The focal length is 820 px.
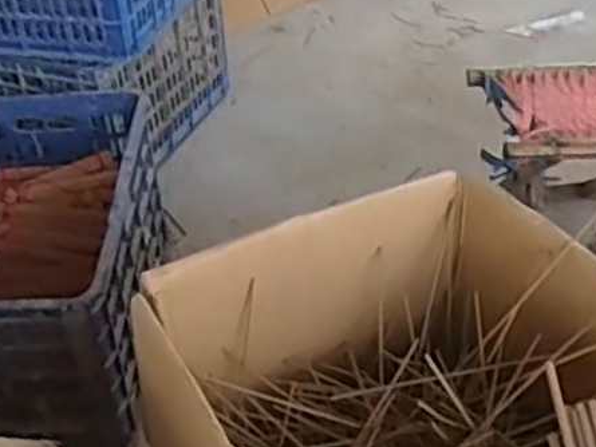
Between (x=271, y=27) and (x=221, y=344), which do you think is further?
(x=271, y=27)

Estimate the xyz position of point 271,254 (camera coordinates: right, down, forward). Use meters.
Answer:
(-0.026, 0.030, 0.794)

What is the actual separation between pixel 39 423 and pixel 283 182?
25.25 inches

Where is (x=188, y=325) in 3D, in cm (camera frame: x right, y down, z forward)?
(-10.3, 9.6, 77.7)

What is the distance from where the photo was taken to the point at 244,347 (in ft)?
2.699

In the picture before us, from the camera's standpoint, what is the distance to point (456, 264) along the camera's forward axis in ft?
2.926

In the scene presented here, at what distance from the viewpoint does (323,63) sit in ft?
5.947

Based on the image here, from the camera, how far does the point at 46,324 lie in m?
0.915

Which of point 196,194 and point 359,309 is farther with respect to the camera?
point 196,194

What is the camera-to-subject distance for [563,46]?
186.1cm

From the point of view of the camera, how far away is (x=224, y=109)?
1683 mm

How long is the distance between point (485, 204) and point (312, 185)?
638mm

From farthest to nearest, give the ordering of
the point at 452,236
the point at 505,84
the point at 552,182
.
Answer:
the point at 552,182, the point at 505,84, the point at 452,236

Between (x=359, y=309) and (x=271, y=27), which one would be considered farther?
(x=271, y=27)

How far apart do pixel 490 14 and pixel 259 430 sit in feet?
4.890

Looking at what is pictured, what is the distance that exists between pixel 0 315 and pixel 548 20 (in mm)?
1521

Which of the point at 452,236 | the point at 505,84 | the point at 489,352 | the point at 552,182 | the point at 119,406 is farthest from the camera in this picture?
the point at 552,182

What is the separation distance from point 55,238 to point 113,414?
0.317 meters

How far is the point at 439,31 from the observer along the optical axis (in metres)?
1.959

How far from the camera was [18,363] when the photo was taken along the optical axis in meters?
0.941

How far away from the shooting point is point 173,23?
148.0 centimetres

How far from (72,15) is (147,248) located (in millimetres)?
403

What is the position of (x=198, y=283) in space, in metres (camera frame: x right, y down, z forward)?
(-0.091, 0.055, 0.761)
